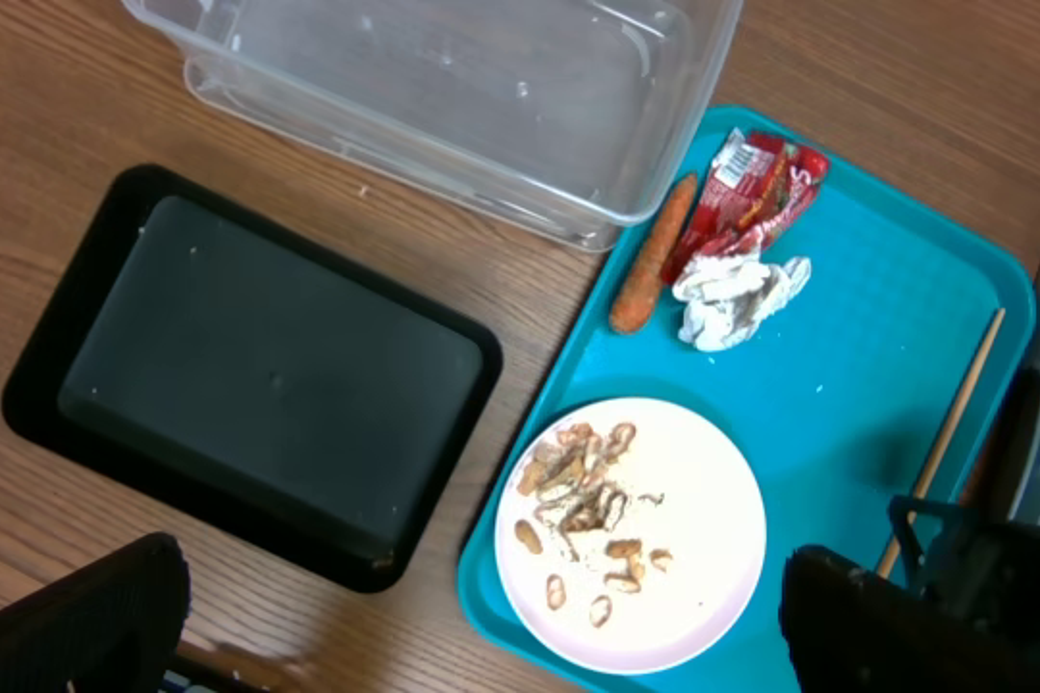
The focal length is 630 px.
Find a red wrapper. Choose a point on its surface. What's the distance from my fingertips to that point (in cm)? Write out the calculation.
Where the fingertips would meet: at (480, 569), depth ~ 9.5 cm
Red wrapper: at (765, 176), depth ~ 43.9 cm
Ahead = object depth - fingertip depth = 43.9 - 9.5 = 34.4 cm
Right of the fingertips ~ 19.8 cm
Down from the fingertips ~ -15.5 cm
Distance = sqrt(ahead**2 + right**2 + down**2) = sqrt(34.4**2 + 19.8**2 + (-15.5)**2) = 42.6 cm
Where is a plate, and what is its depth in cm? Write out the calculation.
Position in the image: (684, 462)
Edge pixels: (533, 633), (726, 440)
Size in pixels = sqrt((726 - 533)**2 + (633 - 440)**2) = 273 px
Actual size ~ 18.6 cm
Distance from the camera = focal length * actual size / size in pixels = 630 * 18.6 / 273 = 42.9 cm
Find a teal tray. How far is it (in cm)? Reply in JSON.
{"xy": [829, 393], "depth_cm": 45.5}
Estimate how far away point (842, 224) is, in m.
0.459
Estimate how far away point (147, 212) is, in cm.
41.6
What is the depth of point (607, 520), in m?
0.421
